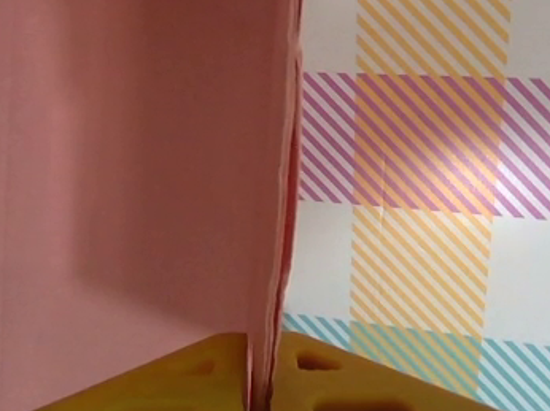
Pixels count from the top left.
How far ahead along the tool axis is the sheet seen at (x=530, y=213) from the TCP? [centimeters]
24.9 cm
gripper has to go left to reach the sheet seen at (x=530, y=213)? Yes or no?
no
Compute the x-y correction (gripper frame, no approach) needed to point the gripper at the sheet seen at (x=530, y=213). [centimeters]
right: 17.0 cm / down: 13.8 cm
